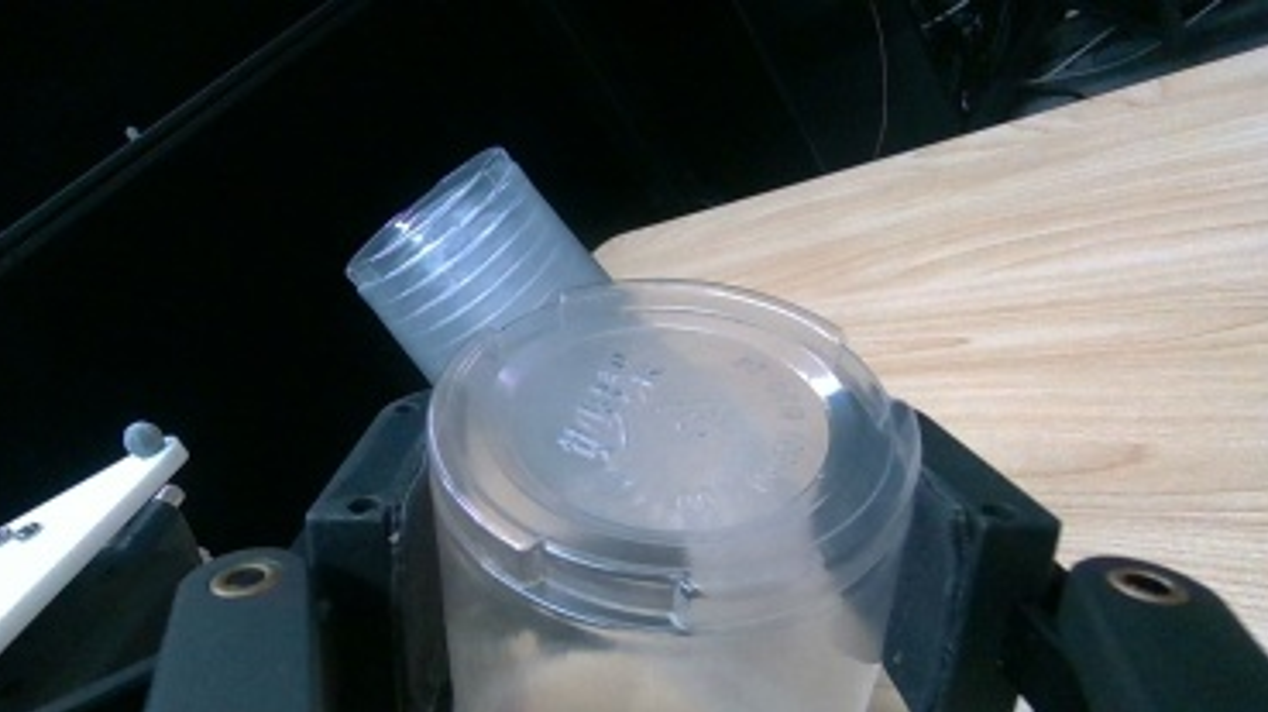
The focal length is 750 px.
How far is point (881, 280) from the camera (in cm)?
38.6
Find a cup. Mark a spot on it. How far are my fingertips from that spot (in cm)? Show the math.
Where the fingertips would meet: at (628, 455), depth ≈ 11.2 cm
Cup: at (675, 445), depth ≈ 8.3 cm
Forward = object depth - fingertip depth = 8.3 - 11.2 = -2.9 cm
Right of the fingertips ≈ 0.3 cm
Down from the fingertips ≈ -0.3 cm
Distance = √(forward² + right² + down²) = √((-2.9)² + 0.3² + (-0.3)²) = 2.9 cm
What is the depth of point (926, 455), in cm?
8.3
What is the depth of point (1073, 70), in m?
1.652
